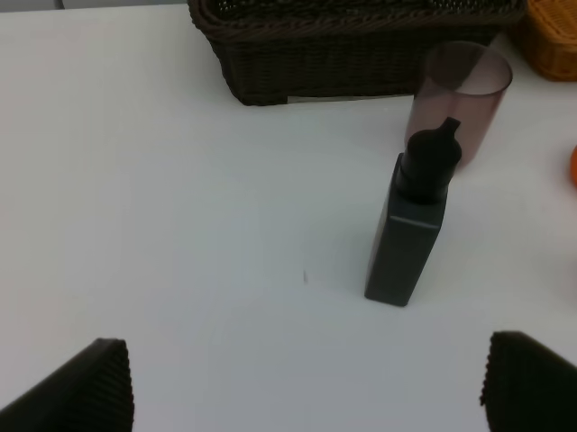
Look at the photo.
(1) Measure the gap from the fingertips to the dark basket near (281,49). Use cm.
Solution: 38.8 centimetres
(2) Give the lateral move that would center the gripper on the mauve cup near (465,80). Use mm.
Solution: 144 millimetres right
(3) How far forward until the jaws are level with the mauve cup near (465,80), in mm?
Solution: 371 millimetres
